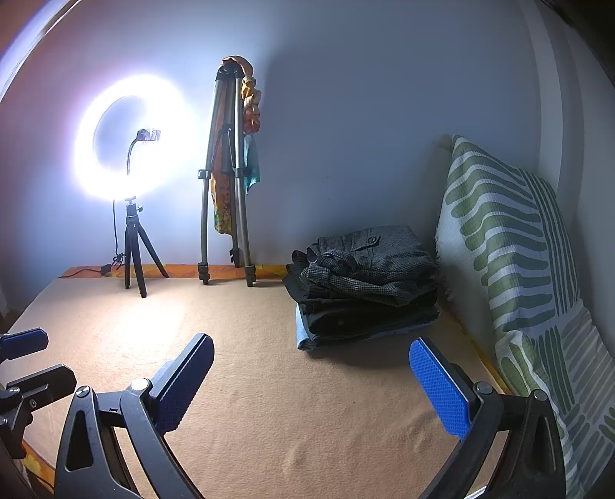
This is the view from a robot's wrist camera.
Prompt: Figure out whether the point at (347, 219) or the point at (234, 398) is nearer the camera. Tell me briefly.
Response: Should be the point at (234, 398).

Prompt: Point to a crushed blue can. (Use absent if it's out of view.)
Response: absent

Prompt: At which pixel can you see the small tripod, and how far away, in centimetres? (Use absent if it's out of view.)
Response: (132, 220), 40 cm

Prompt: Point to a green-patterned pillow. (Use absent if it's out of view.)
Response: (511, 269)

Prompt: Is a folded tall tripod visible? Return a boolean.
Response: True

